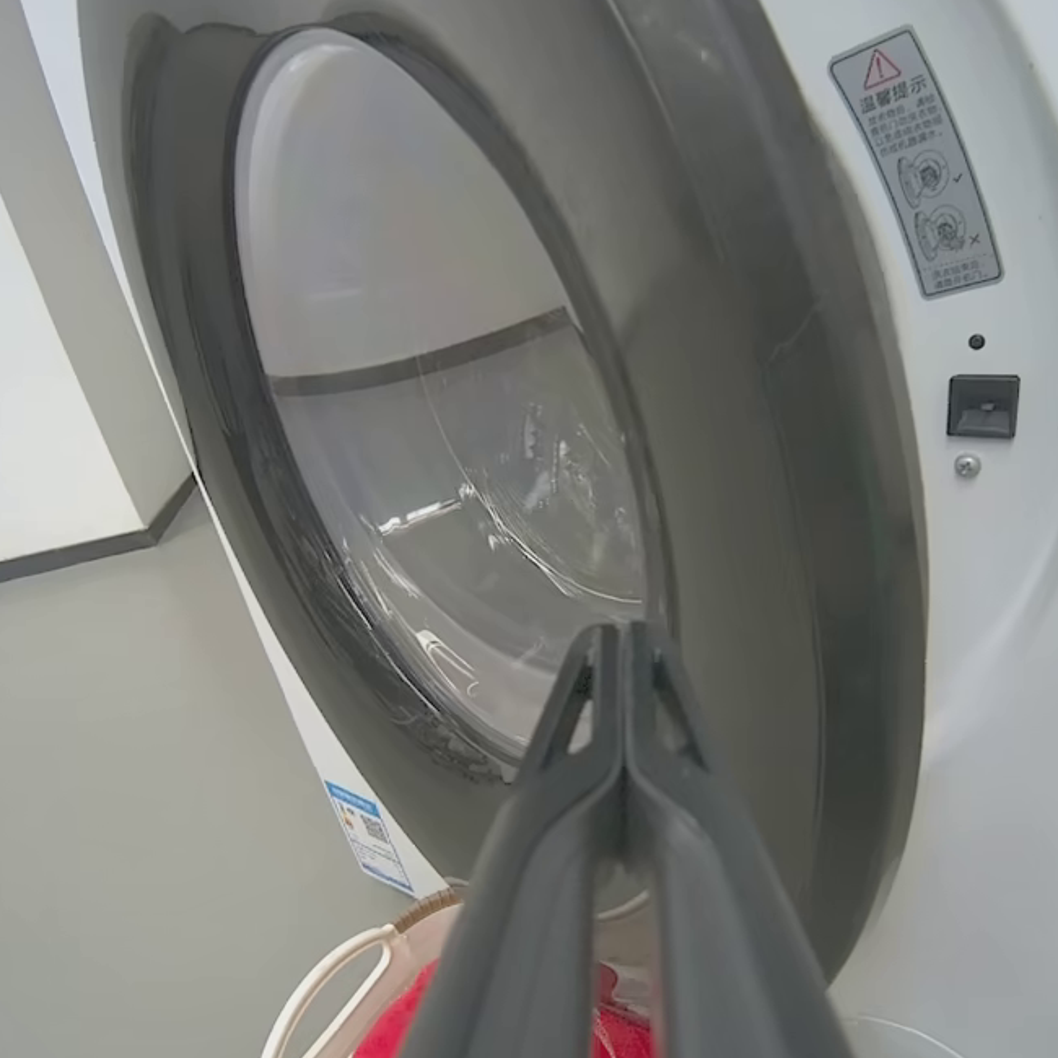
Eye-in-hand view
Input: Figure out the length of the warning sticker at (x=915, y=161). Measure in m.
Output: Around 0.08 metres
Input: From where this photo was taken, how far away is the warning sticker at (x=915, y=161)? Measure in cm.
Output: Around 24 centimetres
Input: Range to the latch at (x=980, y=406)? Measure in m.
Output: Around 0.26 metres
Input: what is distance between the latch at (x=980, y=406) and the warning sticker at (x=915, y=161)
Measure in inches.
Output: Around 3 inches
